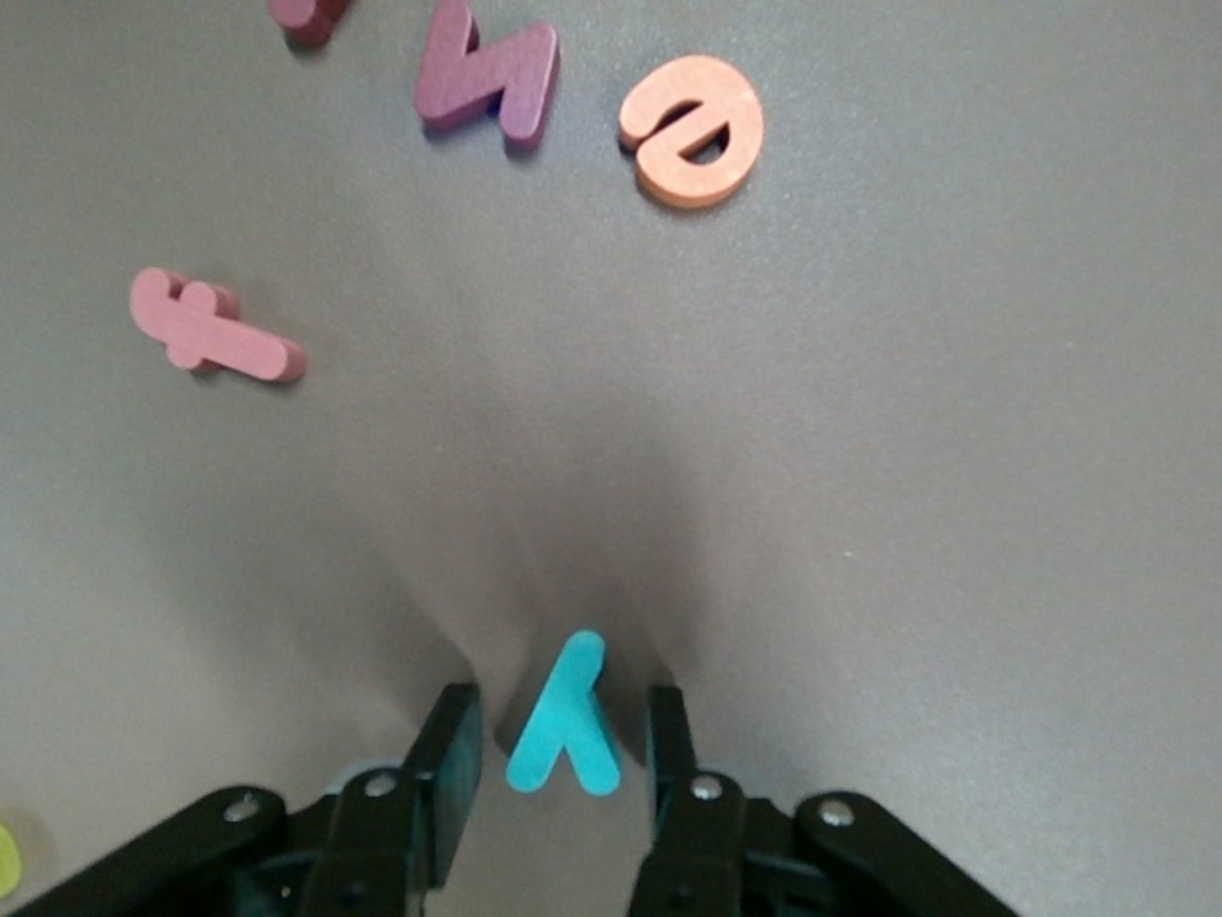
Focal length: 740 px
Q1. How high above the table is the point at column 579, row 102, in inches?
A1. 0.0in

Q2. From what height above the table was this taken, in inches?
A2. 6.0in

